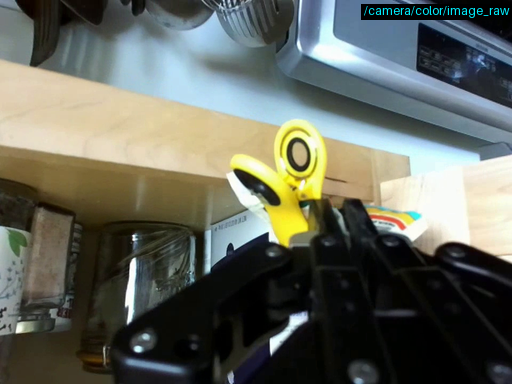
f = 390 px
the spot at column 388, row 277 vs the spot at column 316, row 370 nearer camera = spot at column 316, row 370
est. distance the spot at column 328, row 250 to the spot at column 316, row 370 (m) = 0.048
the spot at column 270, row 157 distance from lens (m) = 0.246
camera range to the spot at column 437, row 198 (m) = 0.247
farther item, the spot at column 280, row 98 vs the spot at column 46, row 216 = spot at column 280, row 98
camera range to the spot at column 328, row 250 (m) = 0.122
